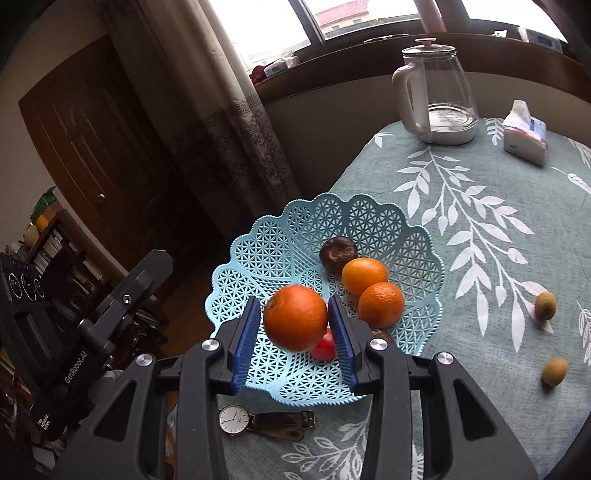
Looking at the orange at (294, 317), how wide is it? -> 1.3 in
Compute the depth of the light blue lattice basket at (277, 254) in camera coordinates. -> 10.7 in
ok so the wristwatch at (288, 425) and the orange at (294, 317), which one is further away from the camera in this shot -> The wristwatch
